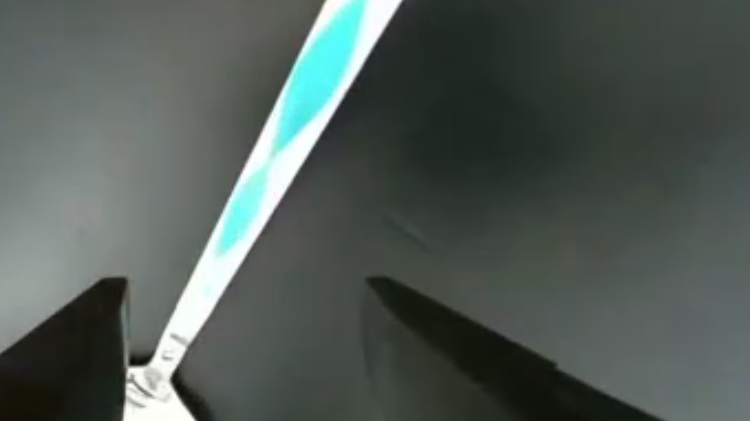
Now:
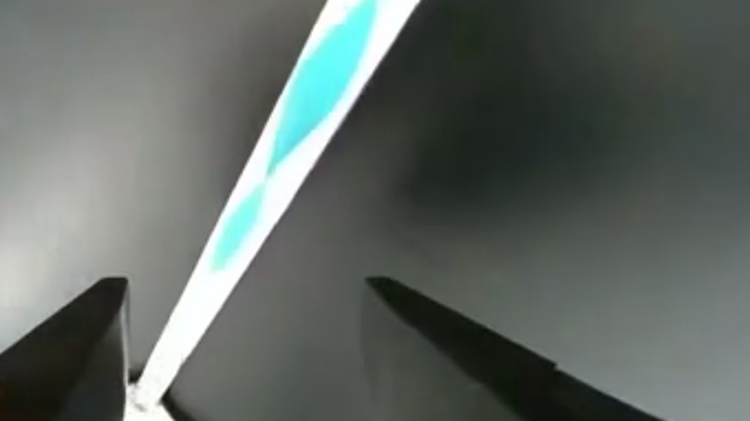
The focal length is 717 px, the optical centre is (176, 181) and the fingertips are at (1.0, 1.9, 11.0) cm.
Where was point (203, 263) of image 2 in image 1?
[208, 251]
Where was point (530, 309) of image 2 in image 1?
[512, 293]
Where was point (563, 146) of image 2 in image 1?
[538, 143]
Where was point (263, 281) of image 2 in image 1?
[265, 267]
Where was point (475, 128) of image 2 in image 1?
[458, 127]
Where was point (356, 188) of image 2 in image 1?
[352, 181]
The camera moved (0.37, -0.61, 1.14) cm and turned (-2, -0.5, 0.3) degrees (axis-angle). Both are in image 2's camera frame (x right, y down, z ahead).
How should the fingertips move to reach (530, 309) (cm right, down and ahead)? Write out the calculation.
In image 1: (512, 293)
Lens distortion: small
Corrected for the turn = (512, 293) rotated by (2, 0.5, -0.3) degrees = (519, 266)
Disparity in y = 266 - 309 = -43 px
Pixels from centre = 266 - 181 = 85 px
Depth = (focal length * move down - pixels from centre * move ahead) / disparity = (717 * (-0.61) - 85 * 1.14) / (-43) = (-437.37 - 96.9) / (-43) = -534.27 / (-43) = 12.4 cm
Right of the camera = (x - centre x) * depth / focal length = (530 - 176) * 12.4 / 717 = 6.1 cm
Down from the camera = (y - centre y) * depth / focal length = (309 - 181) * 12.4 / 717 = 2.2 cm
Offset = (right, down, depth) - fingertips = (6.1, 2.2, 12.4) - (1.0, 1.9, 11.0) = (5.1, 0.3, 1.4) cm
If I closed now, would that point be between the fingertips? no
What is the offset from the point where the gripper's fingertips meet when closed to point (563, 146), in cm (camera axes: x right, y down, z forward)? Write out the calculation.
In image 1: (538, 143)
Lens distortion: small
Corrected for the turn = (538, 143) rotated by (2, 0.5, -0.3) degrees = (547, 116)
Disparity in y = 116 - 146 = -30 px
Pixels from centre = 116 - 181 = -65 px
Depth = (focal length * move down - pixels from centre * move ahead) / disparity = (717 * (-0.61) - (-65) * 1.14) / (-30) = (-437.37 - (-74.1)) / (-30) = -363.27 / (-30) = 12.1 cm
Right of the camera = (x - centre x) * depth / focal length = (563 - 176) * 12.1 / 717 = 6.5 cm
Down from the camera = (y - centre y) * depth / focal length = (146 - 181) * 12.1 / 717 = -0.6 cm
Offset = (right, down, depth) - fingertips = (6.5, -0.6, 12.1) - (1.0, 1.9, 11.0) = (5.5, -2.5, 1.1) cm
If I closed now, would that point be between the fingertips? no
